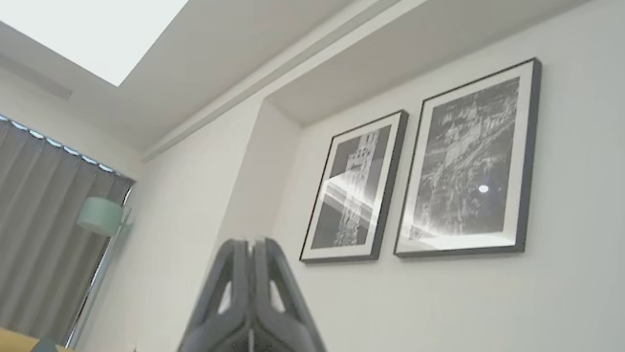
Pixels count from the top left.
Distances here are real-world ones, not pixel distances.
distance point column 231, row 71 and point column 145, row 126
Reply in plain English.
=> Somewhere around 3.9 feet.
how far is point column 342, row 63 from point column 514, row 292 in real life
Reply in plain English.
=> Looks like 3.8 feet.
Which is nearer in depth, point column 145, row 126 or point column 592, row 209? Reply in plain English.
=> Point column 592, row 209 is nearer.
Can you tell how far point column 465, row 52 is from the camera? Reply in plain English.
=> The camera is 5.9 feet from point column 465, row 52.
